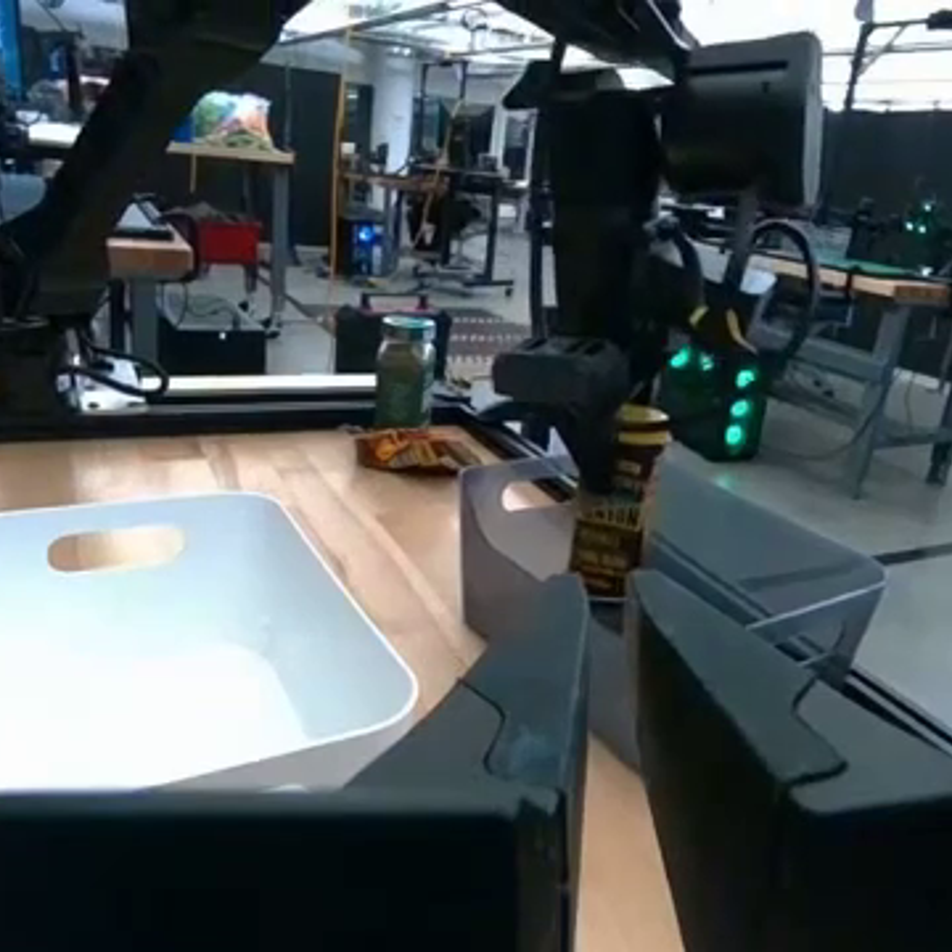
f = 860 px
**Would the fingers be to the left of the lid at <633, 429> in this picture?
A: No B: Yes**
B

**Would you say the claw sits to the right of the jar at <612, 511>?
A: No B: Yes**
A

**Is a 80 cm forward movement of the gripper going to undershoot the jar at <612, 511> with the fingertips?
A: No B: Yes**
A

